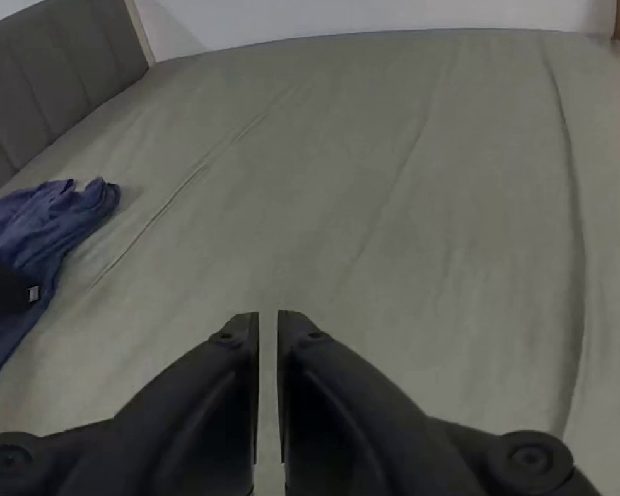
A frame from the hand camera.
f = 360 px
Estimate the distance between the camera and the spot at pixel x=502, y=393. around 0.242 m
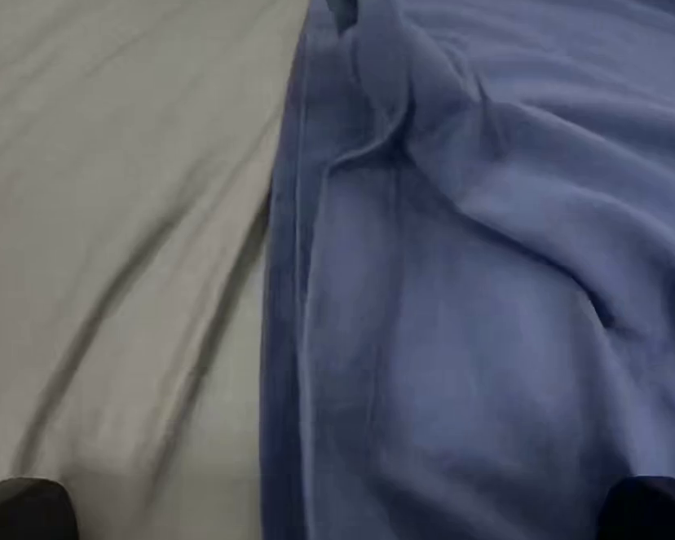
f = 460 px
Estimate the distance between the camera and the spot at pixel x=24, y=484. around 0.065 m
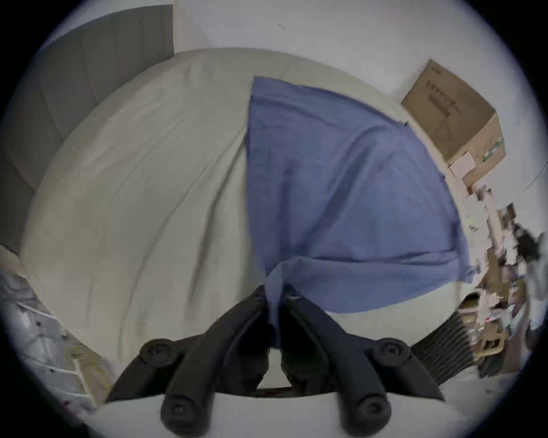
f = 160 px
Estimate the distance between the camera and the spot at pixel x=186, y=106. around 0.206 m
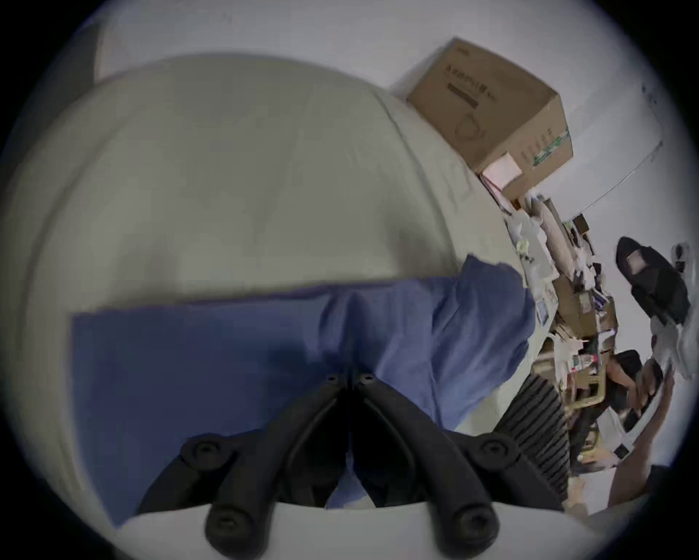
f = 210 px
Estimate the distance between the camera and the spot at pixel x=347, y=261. around 0.164 m
